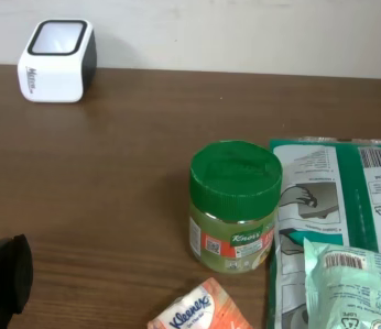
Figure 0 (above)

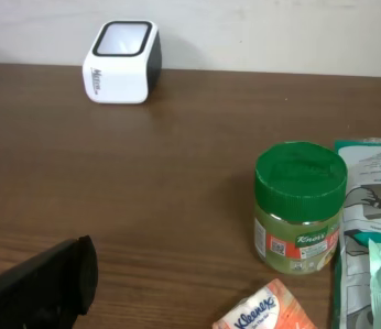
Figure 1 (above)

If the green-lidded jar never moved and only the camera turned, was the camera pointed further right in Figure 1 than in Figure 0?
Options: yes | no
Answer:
no
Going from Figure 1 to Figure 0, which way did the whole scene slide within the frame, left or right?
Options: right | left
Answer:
left
